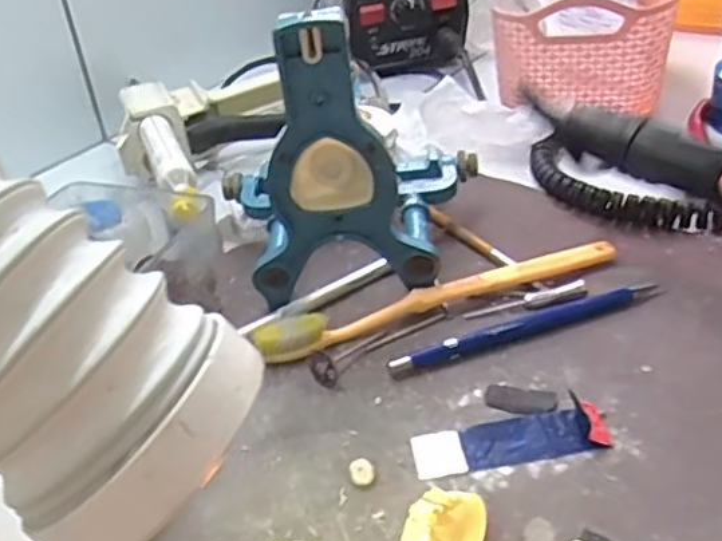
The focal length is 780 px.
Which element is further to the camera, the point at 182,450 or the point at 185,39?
the point at 185,39

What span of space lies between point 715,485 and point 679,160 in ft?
0.508

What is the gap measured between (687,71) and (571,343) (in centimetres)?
37.2

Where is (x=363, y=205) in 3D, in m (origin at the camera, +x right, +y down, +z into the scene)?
(0.001, -0.030, 0.363)

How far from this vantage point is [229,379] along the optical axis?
0.533ft

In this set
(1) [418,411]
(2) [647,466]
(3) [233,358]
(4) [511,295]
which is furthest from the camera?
(4) [511,295]

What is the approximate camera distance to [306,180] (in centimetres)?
36.5

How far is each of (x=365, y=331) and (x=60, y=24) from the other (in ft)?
1.253

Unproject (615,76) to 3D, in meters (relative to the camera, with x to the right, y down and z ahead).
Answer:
(0.165, -0.126, 0.518)

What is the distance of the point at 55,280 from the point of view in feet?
0.491

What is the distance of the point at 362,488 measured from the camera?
298 mm

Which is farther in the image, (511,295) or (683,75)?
(683,75)

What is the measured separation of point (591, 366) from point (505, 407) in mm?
46

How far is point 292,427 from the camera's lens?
328 millimetres

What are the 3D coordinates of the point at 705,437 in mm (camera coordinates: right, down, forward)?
(132, 64, 309)

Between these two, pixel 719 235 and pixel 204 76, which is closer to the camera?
pixel 719 235

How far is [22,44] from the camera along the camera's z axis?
1.983 feet

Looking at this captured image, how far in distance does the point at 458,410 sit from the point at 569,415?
1.74 inches

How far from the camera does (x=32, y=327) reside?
0.144 m

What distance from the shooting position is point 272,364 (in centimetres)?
36.2

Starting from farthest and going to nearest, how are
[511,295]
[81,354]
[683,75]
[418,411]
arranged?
[683,75]
[511,295]
[418,411]
[81,354]

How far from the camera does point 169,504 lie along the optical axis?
0.489 feet

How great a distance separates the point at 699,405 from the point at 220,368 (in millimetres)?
234
